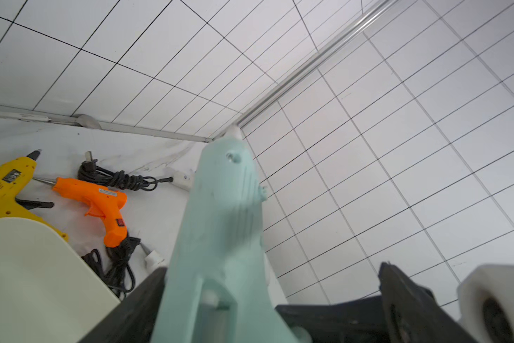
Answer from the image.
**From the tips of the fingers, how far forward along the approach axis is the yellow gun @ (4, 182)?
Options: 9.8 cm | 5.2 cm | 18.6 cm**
18.6 cm

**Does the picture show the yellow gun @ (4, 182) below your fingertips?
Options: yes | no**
no

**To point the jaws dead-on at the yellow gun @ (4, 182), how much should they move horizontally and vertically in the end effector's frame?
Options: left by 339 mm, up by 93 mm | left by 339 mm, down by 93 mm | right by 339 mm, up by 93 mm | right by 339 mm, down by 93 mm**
left by 339 mm, down by 93 mm

